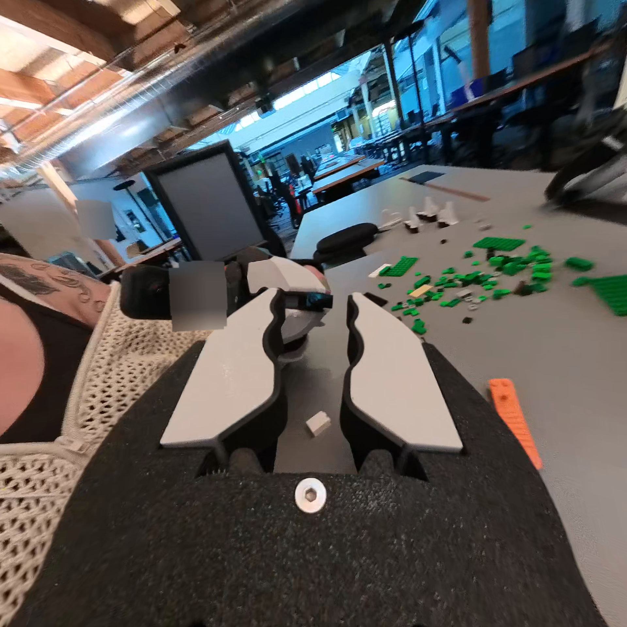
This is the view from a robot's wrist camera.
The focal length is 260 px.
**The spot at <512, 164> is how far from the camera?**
Around 315.5 cm.

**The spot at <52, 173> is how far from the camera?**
Around 443.2 cm.

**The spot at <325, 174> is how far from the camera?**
Around 355.5 cm.

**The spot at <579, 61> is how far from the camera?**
Around 210.4 cm.

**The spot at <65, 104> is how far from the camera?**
Around 397.4 cm.

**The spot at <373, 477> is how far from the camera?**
Around 5.2 cm.

